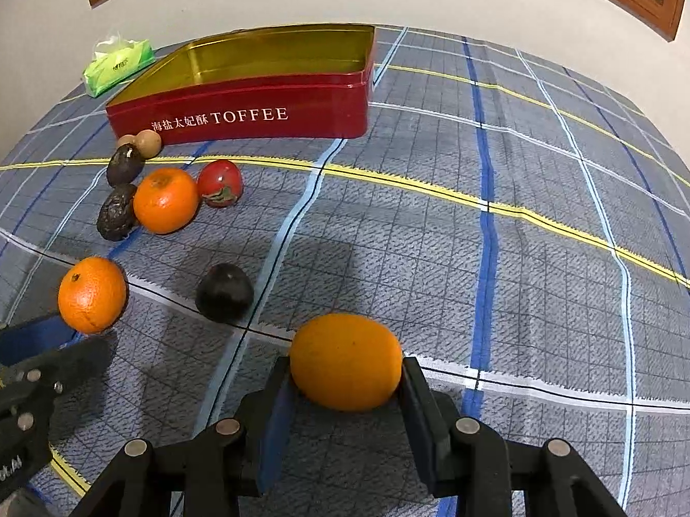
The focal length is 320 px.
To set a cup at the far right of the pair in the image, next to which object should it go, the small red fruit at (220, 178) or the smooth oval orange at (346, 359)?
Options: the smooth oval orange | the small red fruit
the smooth oval orange
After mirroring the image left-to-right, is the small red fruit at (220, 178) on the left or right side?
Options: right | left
right
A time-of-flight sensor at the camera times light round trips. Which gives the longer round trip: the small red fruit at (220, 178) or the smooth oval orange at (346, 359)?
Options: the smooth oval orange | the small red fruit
the small red fruit
